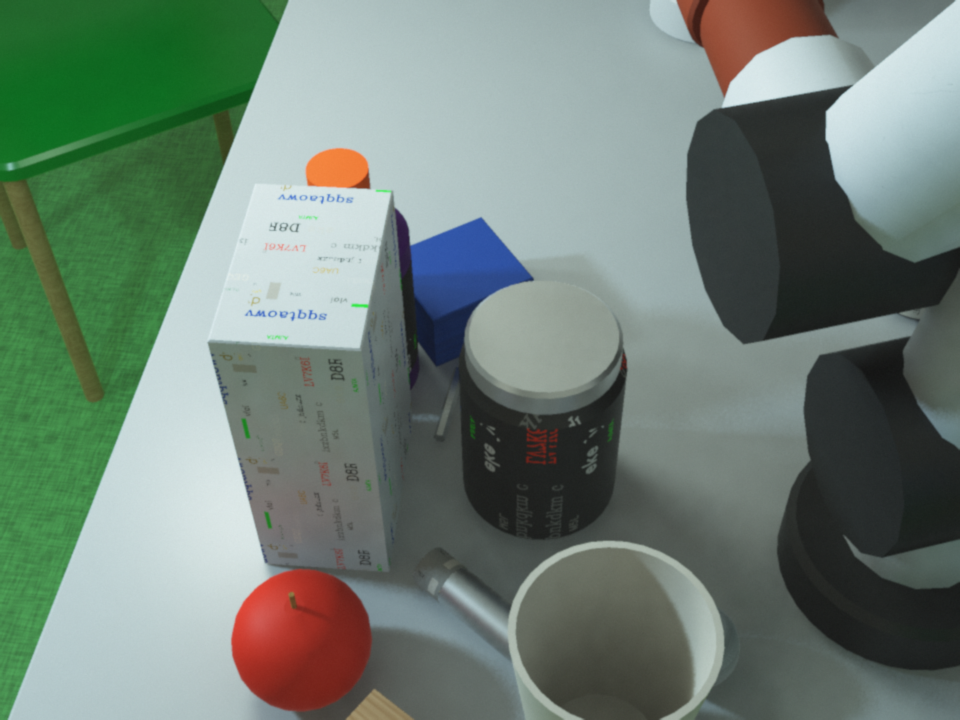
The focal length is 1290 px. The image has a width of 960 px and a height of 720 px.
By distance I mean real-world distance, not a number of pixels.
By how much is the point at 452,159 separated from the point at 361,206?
0.284m

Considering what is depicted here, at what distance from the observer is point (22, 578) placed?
1729 mm

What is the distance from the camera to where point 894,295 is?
46.5 centimetres

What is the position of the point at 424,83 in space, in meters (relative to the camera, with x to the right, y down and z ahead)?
(-0.038, -0.191, 0.893)

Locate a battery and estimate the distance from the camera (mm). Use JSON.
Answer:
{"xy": [466, 597], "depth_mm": 603}

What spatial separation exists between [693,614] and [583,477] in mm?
112

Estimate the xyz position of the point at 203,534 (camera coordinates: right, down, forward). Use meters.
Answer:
(-0.140, 0.088, 0.652)

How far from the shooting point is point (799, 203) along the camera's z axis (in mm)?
440

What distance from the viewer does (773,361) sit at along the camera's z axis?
722mm

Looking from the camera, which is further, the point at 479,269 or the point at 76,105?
the point at 76,105

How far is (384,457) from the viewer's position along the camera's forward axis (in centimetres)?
59.4

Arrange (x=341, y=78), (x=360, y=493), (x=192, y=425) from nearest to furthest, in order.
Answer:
(x=360, y=493), (x=192, y=425), (x=341, y=78)

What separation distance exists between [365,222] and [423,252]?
17.0cm

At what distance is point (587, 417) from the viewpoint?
57.6 cm

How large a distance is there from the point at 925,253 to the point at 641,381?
277mm

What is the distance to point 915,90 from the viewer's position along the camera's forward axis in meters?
0.407

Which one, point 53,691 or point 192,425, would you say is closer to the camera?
point 53,691

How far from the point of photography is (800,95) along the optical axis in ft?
1.563
